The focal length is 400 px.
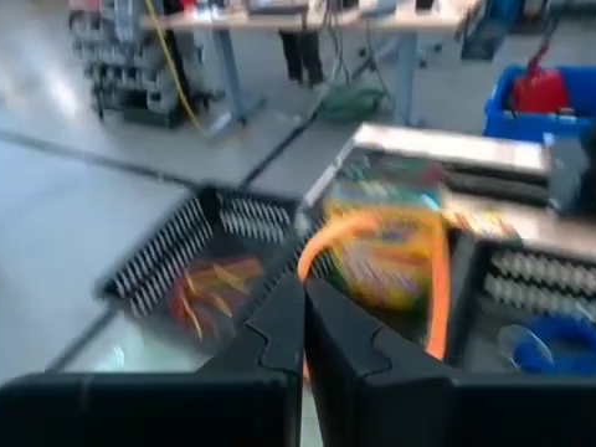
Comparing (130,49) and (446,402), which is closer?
(446,402)

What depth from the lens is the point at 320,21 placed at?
1824 millimetres

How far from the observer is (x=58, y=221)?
2185 millimetres

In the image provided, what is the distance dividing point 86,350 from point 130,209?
0.91m

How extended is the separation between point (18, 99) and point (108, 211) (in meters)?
2.64

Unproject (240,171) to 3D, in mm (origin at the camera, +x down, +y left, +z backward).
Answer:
(-303, 344, -2357)

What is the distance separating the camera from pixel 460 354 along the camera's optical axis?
27.2 cm

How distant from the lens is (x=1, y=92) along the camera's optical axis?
392.1 centimetres

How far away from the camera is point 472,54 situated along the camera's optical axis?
1.73m

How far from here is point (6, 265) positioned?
194.1cm

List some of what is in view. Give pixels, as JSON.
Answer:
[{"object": "orange rubber band", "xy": [438, 283]}]

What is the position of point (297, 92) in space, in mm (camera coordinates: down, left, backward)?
(-1013, 11, -3128)

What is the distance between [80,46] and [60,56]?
2298mm

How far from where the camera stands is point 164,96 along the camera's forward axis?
108.70 inches

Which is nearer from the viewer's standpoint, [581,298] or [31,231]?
[581,298]

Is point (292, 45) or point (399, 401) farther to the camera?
point (292, 45)

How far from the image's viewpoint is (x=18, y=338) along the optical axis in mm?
1576

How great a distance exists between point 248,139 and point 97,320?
1.50 m
